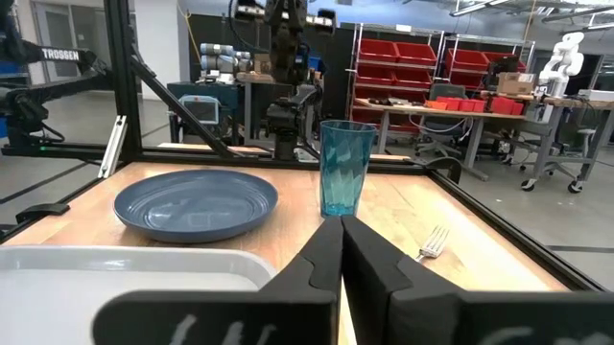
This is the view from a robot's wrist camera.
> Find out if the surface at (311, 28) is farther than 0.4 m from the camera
yes
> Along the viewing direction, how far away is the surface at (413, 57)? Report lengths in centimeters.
355.7 cm
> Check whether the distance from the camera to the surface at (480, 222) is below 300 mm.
no
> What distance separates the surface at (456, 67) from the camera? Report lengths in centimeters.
367.8 cm
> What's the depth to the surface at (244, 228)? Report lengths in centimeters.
42.7 cm
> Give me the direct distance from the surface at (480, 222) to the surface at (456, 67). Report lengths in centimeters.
371.0 cm
